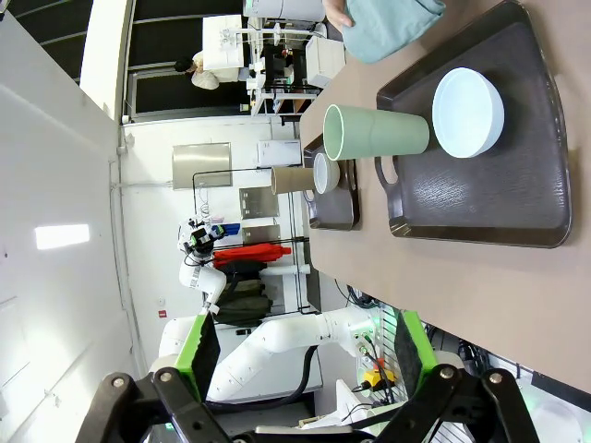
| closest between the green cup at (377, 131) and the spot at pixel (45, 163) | The green cup at (377, 131) |
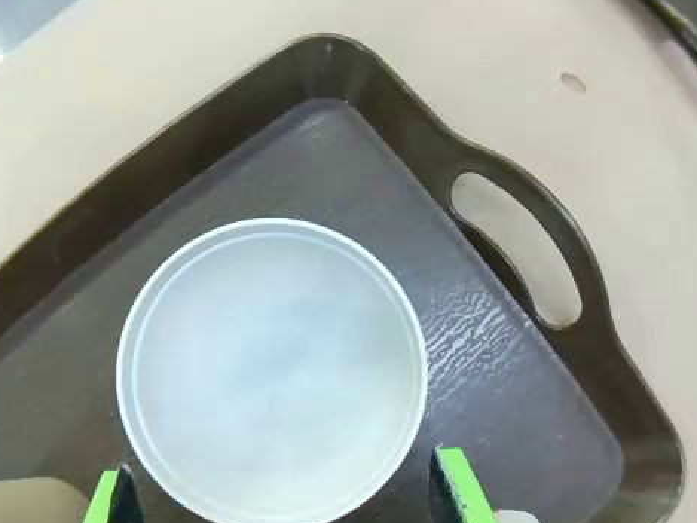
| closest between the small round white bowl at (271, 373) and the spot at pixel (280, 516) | The spot at pixel (280, 516) |
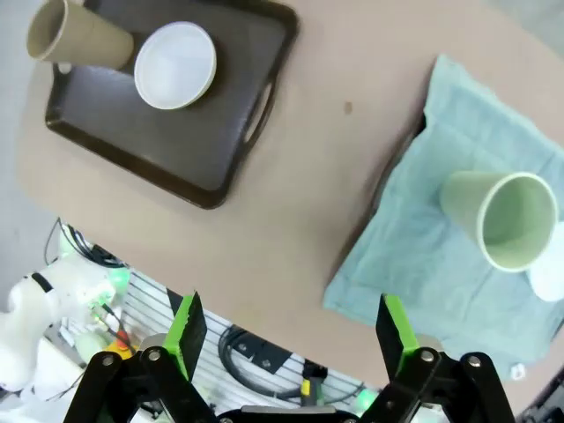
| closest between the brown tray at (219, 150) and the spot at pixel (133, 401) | The spot at pixel (133, 401) |
